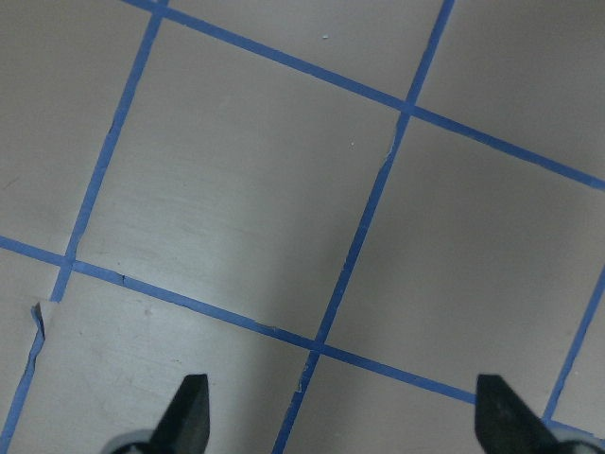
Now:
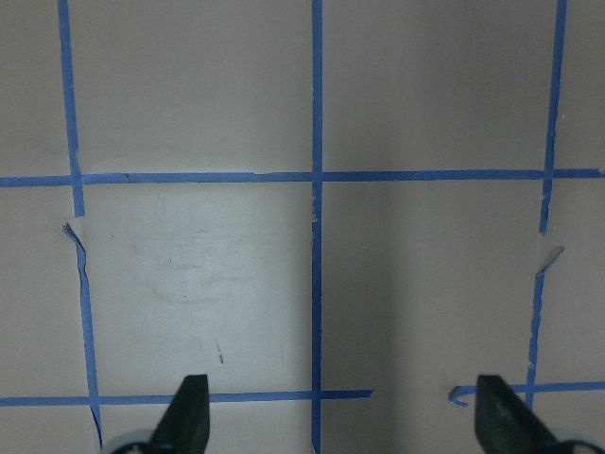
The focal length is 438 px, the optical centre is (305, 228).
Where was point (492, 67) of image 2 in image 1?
[525, 303]
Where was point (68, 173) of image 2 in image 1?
[62, 253]
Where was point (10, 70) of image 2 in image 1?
[48, 131]
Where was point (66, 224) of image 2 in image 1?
[36, 304]
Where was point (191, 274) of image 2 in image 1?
[147, 402]
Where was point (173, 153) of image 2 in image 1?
[180, 273]
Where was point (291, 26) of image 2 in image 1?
[346, 195]
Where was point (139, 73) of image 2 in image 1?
[178, 183]
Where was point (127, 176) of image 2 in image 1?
[122, 278]
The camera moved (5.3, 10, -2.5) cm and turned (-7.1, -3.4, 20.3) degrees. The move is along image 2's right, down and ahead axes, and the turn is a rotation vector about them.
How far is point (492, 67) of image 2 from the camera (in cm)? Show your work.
In image 1: (525, 303)
Lens distortion: small
Without the rotation = (525, 303) rotated by (7.1, 3.4, -20.3) degrees = (561, 163)
Shift in y = 163 − 67 = 96 px
Pixels from centre = 163 − 228 = -65 px
Depth = (focal length × move down − pixels from centre × move ahead) ÷ shift = (438 × 10 − (-65) × (-2.5)) ÷ 96 = (4380 − 162.5) ÷ 96 = 4217.5 ÷ 96 = 43.9 cm
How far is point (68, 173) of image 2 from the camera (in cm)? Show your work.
In image 1: (62, 253)
Lens distortion: small
Without the rotation = (62, 253) rotated by (7.1, 3.4, -20.3) degrees = (110, 275)
Shift in y = 275 − 173 = 102 px
Pixels from centre = 275 − 228 = 47 px
Depth = (focal length × move down − pixels from centre × move ahead) ÷ shift = (438 × 10 − 47 × (-2.5)) ÷ 102 = (4380 − (-117.5)) ÷ 102 = 4497.5 ÷ 102 = 44.1 cm
